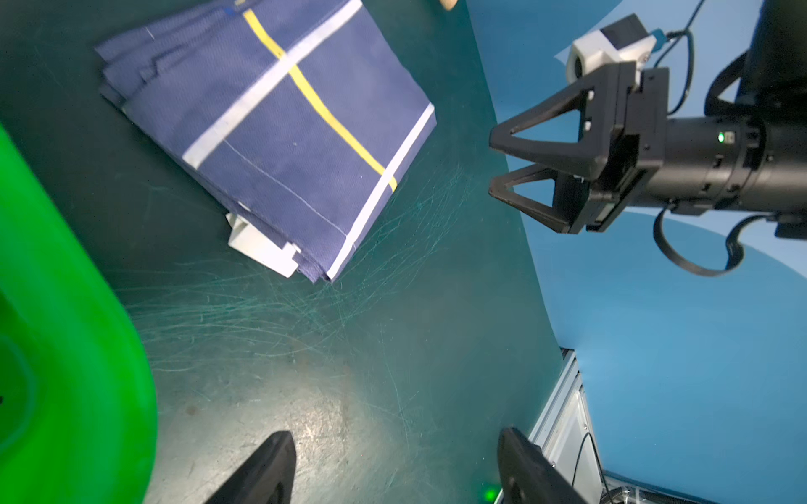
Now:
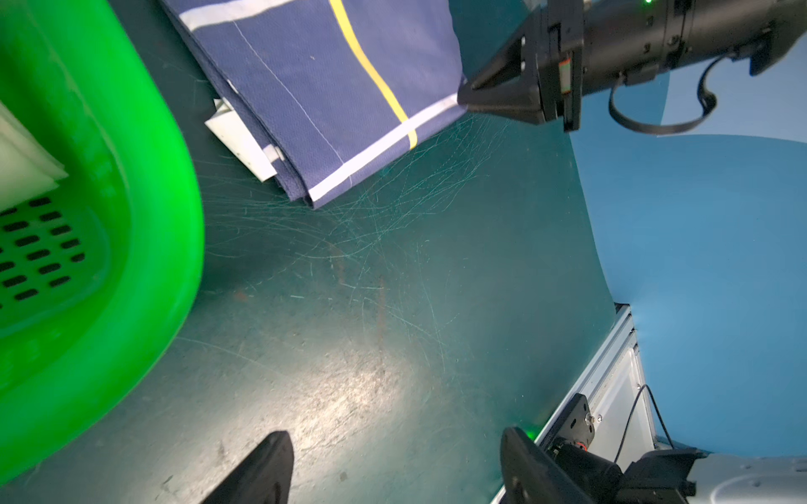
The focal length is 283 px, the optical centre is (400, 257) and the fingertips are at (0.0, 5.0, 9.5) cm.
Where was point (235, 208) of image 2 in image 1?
[189, 316]
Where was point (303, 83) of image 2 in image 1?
[294, 173]
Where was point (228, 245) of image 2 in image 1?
[179, 357]
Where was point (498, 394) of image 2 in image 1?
[460, 461]
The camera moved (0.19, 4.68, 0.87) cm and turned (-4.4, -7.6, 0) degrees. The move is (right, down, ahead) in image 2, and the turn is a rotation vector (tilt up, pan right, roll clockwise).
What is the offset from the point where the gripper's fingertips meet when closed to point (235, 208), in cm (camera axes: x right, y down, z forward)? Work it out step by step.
Same point in image 1: (189, 316)
Lens distortion: small, but non-square pixels can throw off triangulation
Depth ≈ 17.1 cm
Right of the camera ≈ -10.0 cm
Down from the camera ≈ -2.8 cm
From the fingertips = (right, down, depth) - fingertips = (-10.0, -2.8, 17.1) - (0.0, 5.0, 9.5) = (-10.0, -7.8, 7.6) cm
Would closing now pinch that exact spot? no
